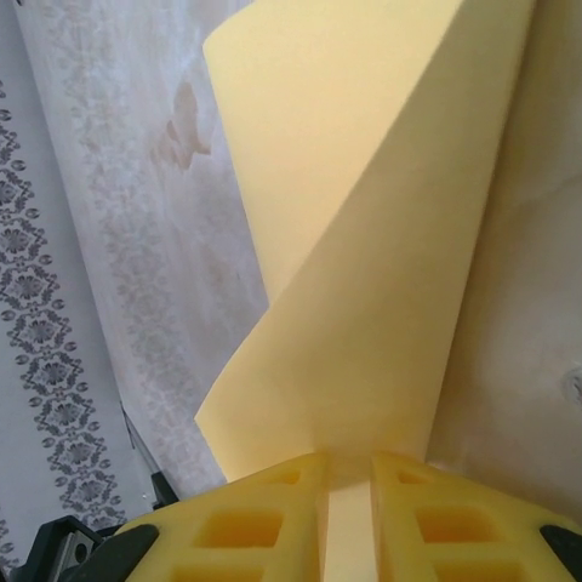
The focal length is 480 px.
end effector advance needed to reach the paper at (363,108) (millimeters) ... 13
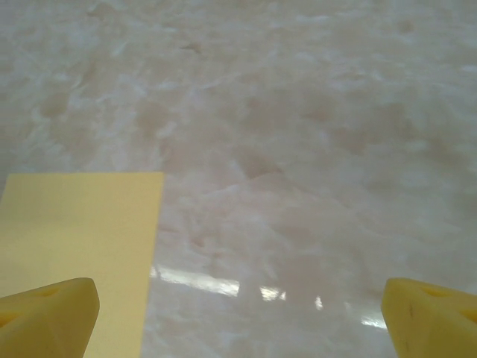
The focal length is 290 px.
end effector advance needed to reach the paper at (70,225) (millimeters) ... 171
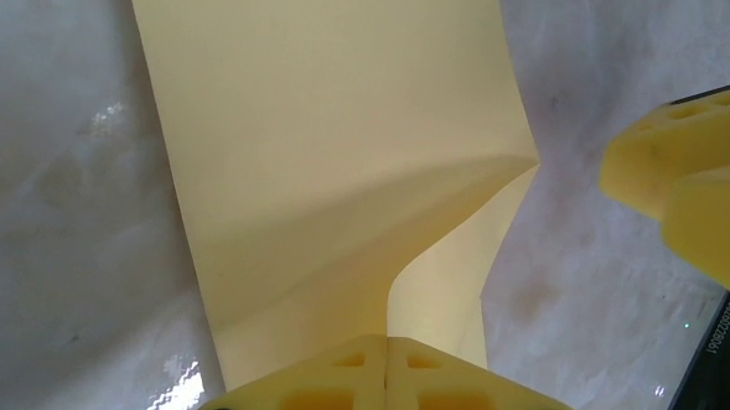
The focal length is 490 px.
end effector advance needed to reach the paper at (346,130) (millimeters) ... 55
